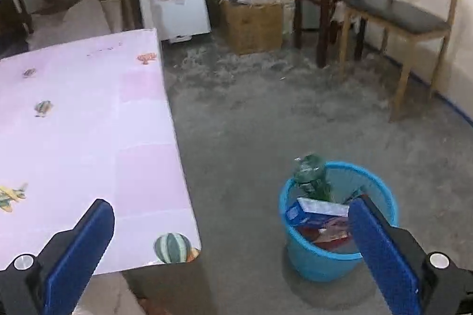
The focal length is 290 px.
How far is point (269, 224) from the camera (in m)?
0.76
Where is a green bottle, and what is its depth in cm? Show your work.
Position in the image: (309, 176)
Edges: (296, 183), (326, 176)
Apparent size = sqrt((326 - 296)**2 + (183 - 176)**2) = 31 px
Actual size ~ 6.3 cm
Distance from the camera = focal length * actual size / apparent size = 290 * 6.3 / 31 = 58.9 cm
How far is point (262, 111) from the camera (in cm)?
118.3
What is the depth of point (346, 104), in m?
1.19
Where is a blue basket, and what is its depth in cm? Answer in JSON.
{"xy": [315, 263], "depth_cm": 51.9}
